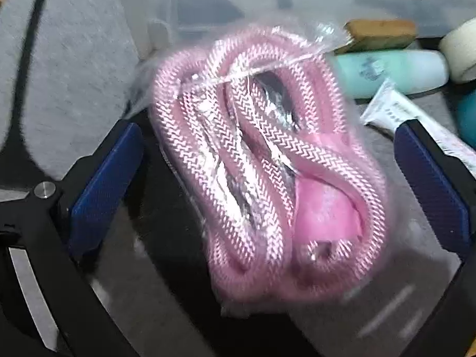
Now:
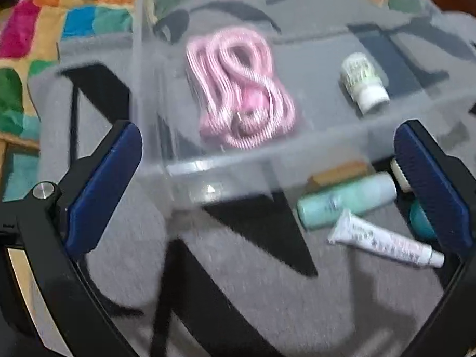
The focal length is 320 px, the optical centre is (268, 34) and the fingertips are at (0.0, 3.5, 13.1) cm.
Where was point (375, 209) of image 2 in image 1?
[420, 94]
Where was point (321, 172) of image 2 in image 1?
[361, 21]
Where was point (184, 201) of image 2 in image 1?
[170, 20]
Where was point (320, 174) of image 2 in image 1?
[359, 23]
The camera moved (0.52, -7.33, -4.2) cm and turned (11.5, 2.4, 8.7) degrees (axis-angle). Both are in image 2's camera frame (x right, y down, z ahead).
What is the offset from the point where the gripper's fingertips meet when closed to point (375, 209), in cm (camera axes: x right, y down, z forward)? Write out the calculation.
In image 1: (420, 94)
Lens distortion: too large to triangulate
Depth by eye ≈ 19.4 cm
Right of the camera ≈ 7.6 cm
Down from the camera ≈ 12.5 cm
From the fingertips = (right, down, depth) - fingertips = (7.6, 12.5, 19.4) - (0.0, 3.5, 13.1) = (7.6, 9.0, 6.3) cm
If I closed now, would that point be between the fingertips? no
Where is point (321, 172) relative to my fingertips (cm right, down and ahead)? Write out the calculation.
In image 1: (361, 21)
Lens distortion: too large to triangulate
Depth by eye ≈ 19.4 cm
Right of the camera ≈ 3.5 cm
Down from the camera ≈ 9.1 cm
From the fingertips = (right, down, depth) - fingertips = (3.5, 9.1, 19.4) - (0.0, 3.5, 13.1) = (3.5, 5.6, 6.3) cm
If I closed now, would that point be between the fingertips? no
